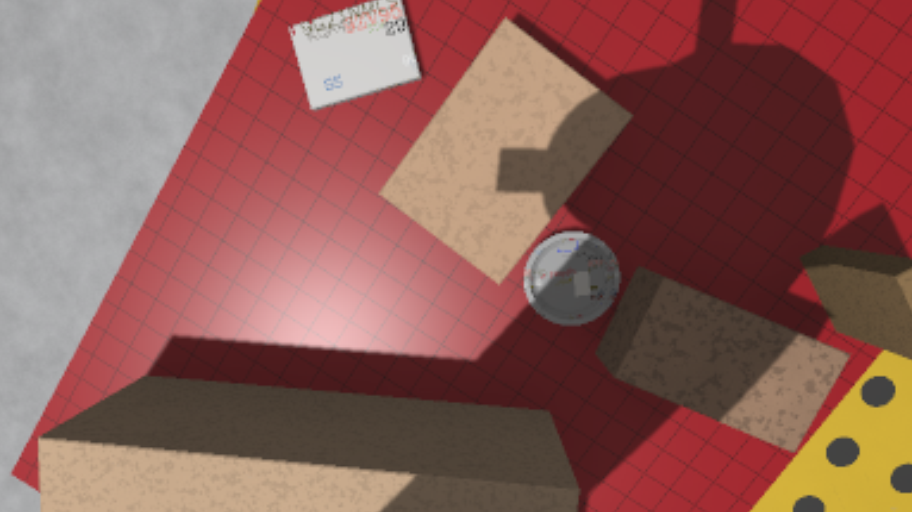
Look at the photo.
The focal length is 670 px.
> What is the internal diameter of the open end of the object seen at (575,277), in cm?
4.4
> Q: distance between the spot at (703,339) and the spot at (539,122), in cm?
12.9
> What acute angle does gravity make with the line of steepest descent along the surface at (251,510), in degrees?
90
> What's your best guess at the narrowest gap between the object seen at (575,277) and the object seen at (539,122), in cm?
0.6
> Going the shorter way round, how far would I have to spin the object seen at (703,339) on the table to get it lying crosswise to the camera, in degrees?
23
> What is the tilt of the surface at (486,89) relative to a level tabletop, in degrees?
0
